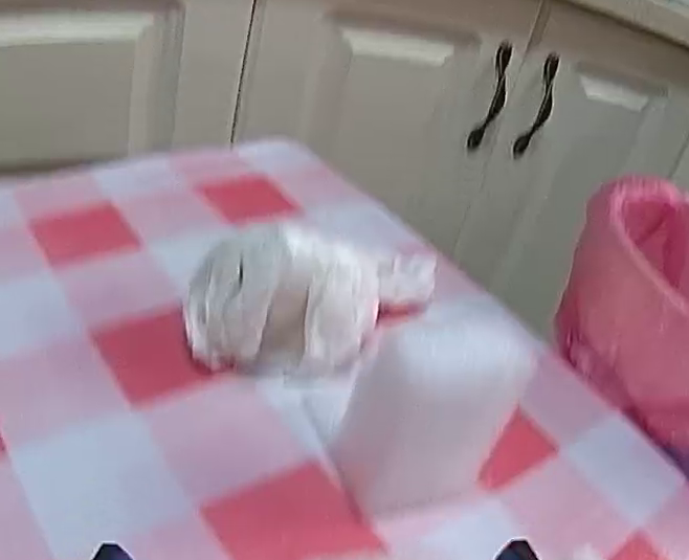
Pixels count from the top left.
**Question:** Tell me the distance from the viewpoint to the surface at (0, 402).
a) 596mm
b) 384mm
c) 247mm
d) 928mm
**Answer:** c) 247mm

**Question:** How far into the scene is the surface at (672, 300), counting from the camera?
a) 310mm
b) 665mm
**Answer:** a) 310mm

**Question:** From the camera's point of view, is the surface at (306, 248) more than 350mm away?
a) Yes
b) No
**Answer:** b) No

